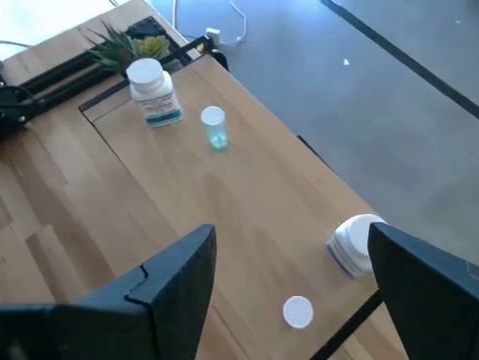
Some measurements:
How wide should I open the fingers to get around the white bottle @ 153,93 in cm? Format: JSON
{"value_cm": 4.9}
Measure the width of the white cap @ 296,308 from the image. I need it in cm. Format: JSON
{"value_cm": 2.6}
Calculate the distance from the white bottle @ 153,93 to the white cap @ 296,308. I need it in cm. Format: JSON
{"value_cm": 28.4}
